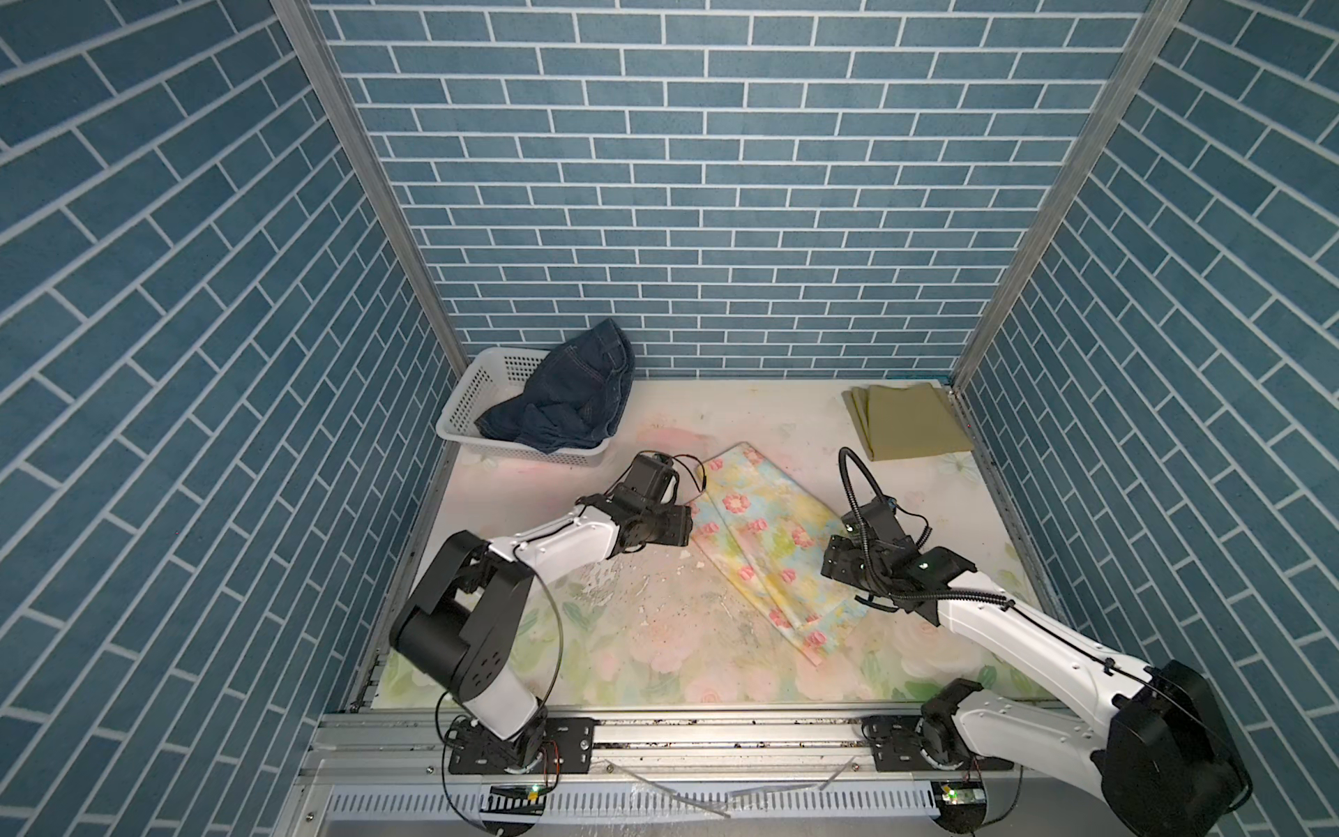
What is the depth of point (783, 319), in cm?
114.2
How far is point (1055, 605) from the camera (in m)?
0.948
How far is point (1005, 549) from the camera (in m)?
0.972
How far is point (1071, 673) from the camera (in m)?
0.462
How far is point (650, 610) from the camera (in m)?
0.889
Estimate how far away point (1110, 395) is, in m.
0.826
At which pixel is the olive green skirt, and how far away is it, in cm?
(920, 420), 113.2 cm
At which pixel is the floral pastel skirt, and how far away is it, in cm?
(780, 537), 96.1 cm
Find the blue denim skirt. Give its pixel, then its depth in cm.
(580, 391), 116.5 cm
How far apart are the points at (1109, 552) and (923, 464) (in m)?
0.344
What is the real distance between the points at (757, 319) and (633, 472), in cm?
55.7
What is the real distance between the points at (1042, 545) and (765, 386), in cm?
64.9
